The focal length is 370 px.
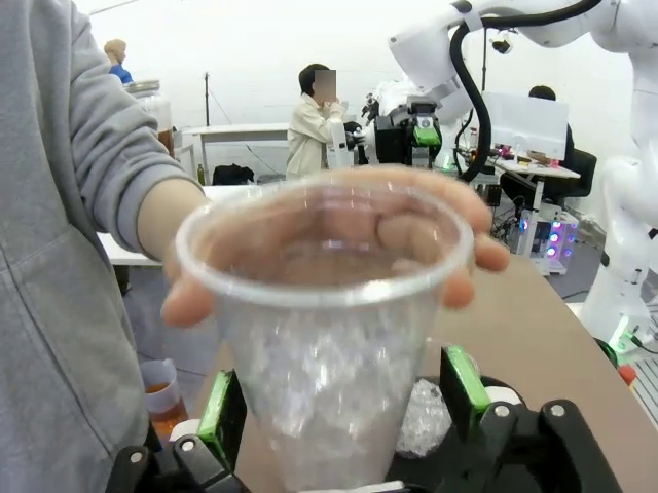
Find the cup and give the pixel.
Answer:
(323,338)

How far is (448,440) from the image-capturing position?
0.356m

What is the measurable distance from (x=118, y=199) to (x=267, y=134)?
2941 mm

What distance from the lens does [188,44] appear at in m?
3.229

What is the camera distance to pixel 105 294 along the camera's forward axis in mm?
338

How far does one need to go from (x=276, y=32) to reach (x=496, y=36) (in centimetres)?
213.1

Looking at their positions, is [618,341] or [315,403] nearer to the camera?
[315,403]

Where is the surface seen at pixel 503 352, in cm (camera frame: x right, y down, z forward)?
(25.2, 14.5, 48.9)

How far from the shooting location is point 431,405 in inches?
11.88

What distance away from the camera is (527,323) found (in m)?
0.551

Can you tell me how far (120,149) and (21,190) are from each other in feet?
0.361

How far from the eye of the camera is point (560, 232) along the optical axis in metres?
2.424

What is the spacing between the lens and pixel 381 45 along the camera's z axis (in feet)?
10.377

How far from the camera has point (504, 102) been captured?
6.604 ft

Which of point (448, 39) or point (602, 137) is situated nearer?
point (448, 39)

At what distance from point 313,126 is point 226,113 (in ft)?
6.172

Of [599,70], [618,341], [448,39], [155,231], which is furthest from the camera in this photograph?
[599,70]

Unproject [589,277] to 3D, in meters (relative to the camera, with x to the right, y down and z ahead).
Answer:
(2.043, 0.197, 2.430)
